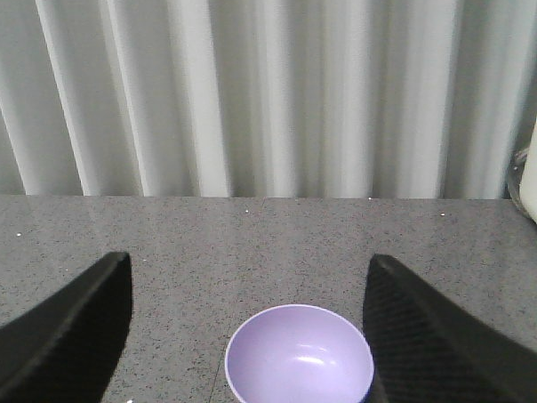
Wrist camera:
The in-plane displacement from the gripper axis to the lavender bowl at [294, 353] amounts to 4.6 centimetres right and 26.1 centimetres down.
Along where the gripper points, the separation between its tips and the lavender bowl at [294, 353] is 25.9 centimetres.
